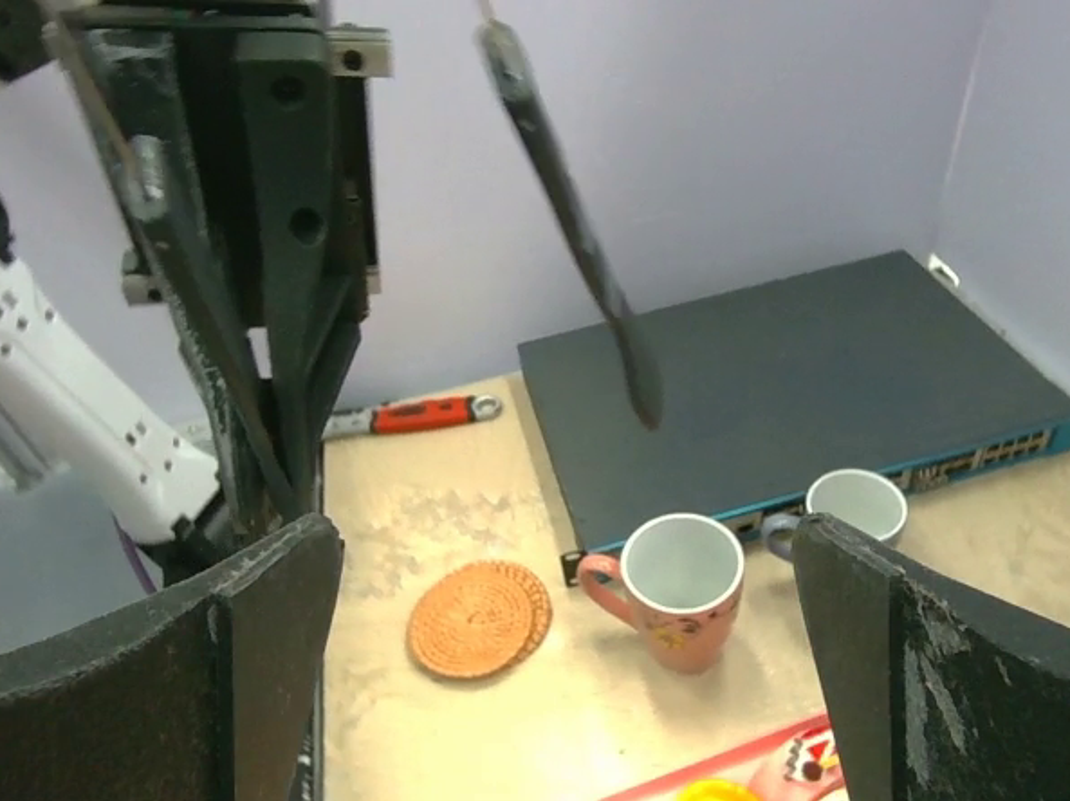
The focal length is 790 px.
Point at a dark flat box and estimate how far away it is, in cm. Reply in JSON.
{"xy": [807, 370], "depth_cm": 73.5}
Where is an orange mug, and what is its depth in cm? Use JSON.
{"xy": [681, 581], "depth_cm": 56.3}
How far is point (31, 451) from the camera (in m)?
0.799
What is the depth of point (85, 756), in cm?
7.2
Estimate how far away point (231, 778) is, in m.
0.099
